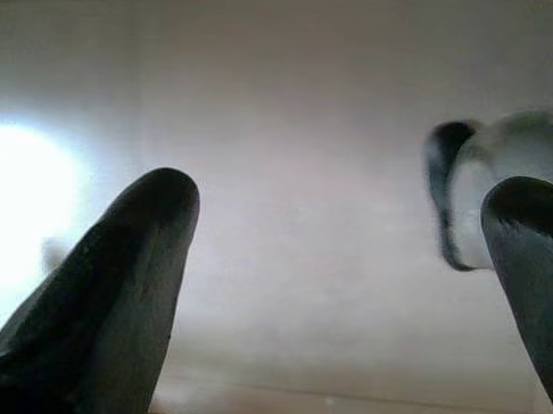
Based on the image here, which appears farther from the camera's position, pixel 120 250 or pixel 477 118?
pixel 477 118

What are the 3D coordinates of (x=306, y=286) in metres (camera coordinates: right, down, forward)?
(0.045, 0.115, 0.685)

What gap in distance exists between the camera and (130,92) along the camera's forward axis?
68.0cm

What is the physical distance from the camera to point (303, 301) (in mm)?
692

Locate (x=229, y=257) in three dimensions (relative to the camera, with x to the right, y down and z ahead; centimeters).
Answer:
(-6.8, 7.4, 69.2)

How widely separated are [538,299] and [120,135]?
68.0 centimetres

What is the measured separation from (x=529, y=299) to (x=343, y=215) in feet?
1.864

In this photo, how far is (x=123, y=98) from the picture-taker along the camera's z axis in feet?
2.243

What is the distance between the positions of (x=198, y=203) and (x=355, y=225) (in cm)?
55.4

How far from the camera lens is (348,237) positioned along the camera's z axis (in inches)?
25.72

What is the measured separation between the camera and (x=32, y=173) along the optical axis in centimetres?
73.4

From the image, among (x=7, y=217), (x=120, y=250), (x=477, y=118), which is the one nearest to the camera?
(x=120, y=250)

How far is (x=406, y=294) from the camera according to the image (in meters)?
0.657

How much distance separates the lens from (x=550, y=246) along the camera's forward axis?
74mm

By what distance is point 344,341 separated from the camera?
0.698 meters

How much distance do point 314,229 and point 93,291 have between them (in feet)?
1.978

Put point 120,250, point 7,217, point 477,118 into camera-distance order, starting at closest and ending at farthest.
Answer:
point 120,250 → point 477,118 → point 7,217

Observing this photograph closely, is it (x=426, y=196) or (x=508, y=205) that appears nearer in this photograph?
(x=508, y=205)

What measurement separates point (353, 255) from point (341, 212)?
65 millimetres

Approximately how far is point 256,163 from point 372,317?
0.282 metres

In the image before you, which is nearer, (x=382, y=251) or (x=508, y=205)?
(x=508, y=205)

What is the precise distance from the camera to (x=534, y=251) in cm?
7.8

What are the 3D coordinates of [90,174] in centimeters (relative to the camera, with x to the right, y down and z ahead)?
(-27.6, -4.9, 70.8)
